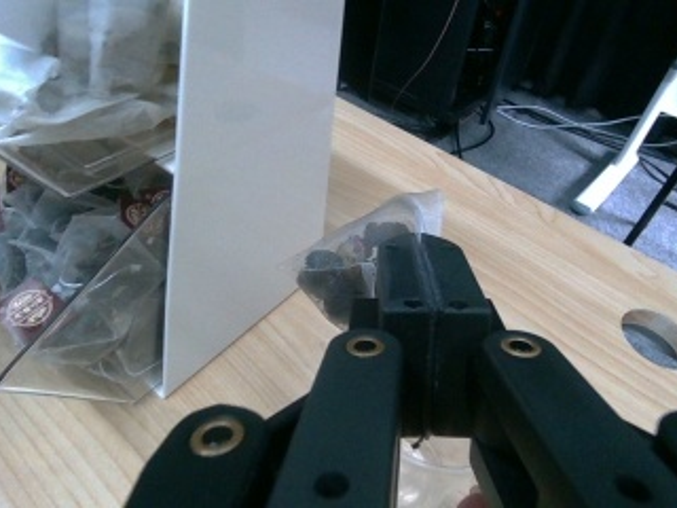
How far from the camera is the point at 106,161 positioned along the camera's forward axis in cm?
16.3

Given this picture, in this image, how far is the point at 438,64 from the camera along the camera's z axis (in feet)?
4.734

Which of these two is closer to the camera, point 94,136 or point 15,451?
point 94,136

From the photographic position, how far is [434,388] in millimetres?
83

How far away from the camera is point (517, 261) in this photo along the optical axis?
343 mm

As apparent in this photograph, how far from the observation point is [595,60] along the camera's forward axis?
1.715 meters

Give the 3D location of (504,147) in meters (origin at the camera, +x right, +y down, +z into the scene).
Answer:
(0.607, -0.390, 1.638)

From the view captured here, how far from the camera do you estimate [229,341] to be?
10.60 inches

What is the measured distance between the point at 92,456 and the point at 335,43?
0.224 metres

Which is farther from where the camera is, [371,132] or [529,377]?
[371,132]

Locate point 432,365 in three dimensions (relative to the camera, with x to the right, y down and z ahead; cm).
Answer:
(1.7, 2.0, 8.2)

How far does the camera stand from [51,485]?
0.214 m

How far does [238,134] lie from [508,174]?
1.476m

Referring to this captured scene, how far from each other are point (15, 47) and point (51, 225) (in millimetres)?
97

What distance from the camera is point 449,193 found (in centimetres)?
39.9

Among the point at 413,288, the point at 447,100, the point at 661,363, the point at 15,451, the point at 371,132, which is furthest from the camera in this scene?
the point at 447,100

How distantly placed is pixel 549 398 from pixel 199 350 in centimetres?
21.7
